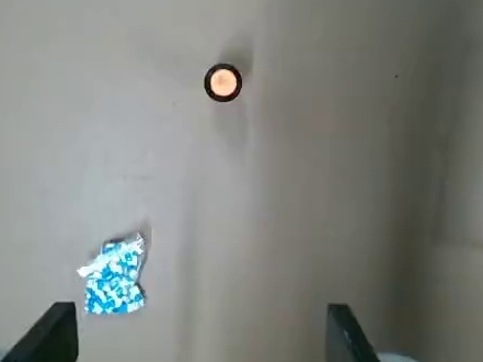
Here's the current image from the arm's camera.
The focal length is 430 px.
- how far away is the orange-capped bottle from the camera in this shot
[meters] Reply in plain English.
- Estimated at 0.479 meters.
- Before I do anything, I need to know how wide the blue-and-white packet is. [meters] Reply in plain English.
- Roughly 0.089 meters.
- The orange-capped bottle width (meters)? Reply in plain English.
- I'd estimate 0.044 meters.
- The orange-capped bottle at (222, 82) is how far from the blue-and-white packet at (113, 278) (meters)? Reply in plain English.
- roughly 0.316 meters
- Let me know the depth of the blue-and-white packet. [meters] Reply in plain English.
- Maybe 0.597 meters.
